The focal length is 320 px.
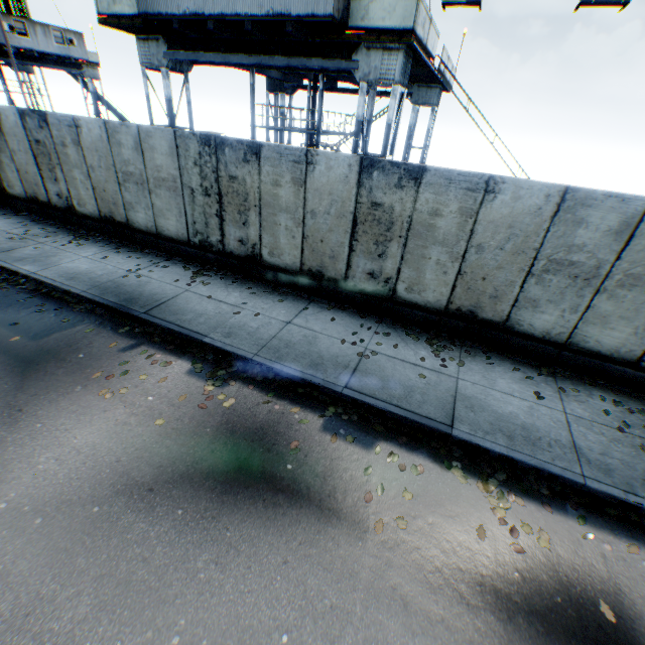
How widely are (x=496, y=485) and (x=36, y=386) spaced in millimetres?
7437

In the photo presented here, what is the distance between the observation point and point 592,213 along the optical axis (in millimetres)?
5512

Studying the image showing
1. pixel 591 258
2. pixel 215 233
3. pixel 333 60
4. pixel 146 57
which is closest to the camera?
pixel 591 258

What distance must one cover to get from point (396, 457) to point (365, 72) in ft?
36.3

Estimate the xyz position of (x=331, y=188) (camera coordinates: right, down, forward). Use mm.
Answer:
(189, -2944, 7109)

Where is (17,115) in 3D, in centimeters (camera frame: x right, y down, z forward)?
(-939, -638, 994)

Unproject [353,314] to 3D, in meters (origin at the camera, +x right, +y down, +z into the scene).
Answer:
(0.76, -0.19, 7.97)

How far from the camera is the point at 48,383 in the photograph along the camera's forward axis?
5.48 metres

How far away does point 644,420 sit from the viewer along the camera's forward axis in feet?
18.9

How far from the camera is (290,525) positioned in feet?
12.9

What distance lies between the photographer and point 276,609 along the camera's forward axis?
3.26 metres

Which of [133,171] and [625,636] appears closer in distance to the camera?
[625,636]

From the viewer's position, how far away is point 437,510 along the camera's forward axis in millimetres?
4262

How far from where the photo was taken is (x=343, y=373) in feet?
20.0

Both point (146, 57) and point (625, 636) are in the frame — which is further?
point (146, 57)

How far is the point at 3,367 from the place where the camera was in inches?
224

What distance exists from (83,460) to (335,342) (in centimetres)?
458

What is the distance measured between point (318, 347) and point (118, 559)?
4.38 meters

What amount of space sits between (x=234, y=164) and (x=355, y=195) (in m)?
3.13

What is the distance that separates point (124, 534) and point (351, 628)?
8.76 feet

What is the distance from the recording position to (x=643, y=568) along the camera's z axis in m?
3.89

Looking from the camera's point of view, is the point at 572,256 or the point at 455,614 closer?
the point at 455,614

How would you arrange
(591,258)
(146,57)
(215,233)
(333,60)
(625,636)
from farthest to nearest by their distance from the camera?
(146,57) → (333,60) → (215,233) → (591,258) → (625,636)
